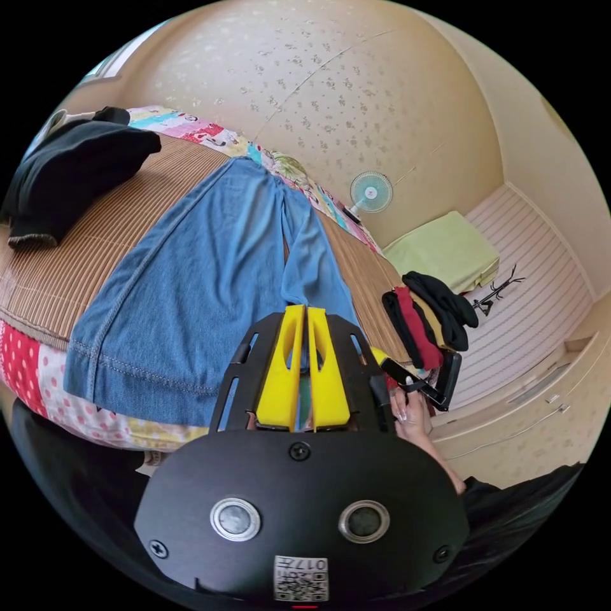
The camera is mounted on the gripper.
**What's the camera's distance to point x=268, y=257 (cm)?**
35.9 centimeters or so.

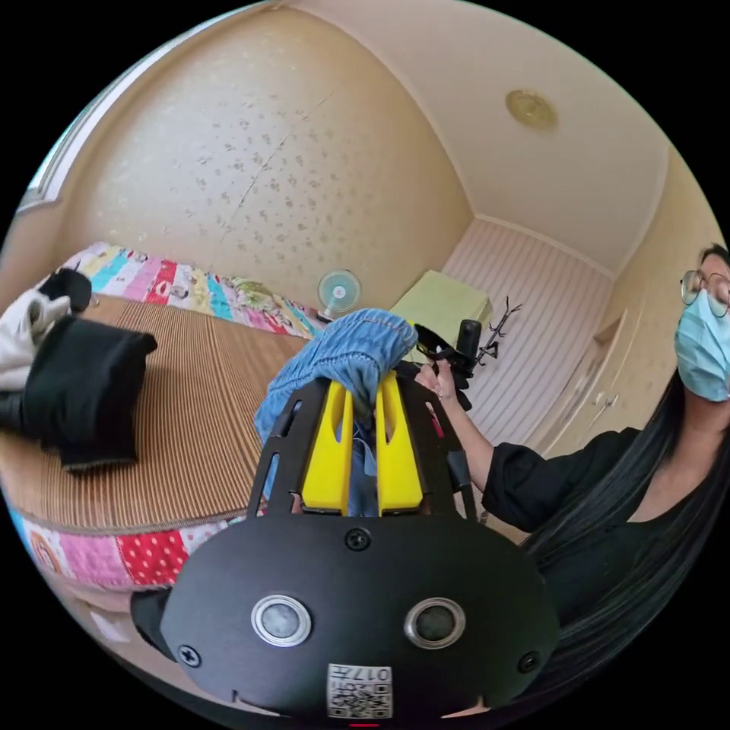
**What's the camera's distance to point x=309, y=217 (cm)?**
139.9 centimeters or so.

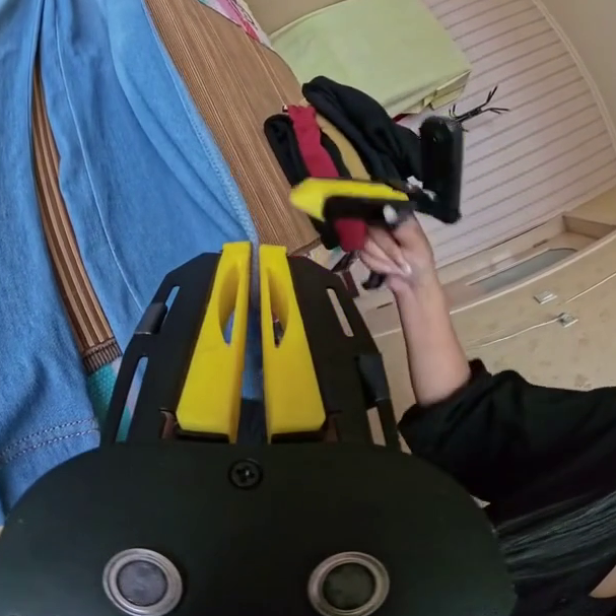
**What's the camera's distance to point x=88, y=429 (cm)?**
13.6 centimeters or so.

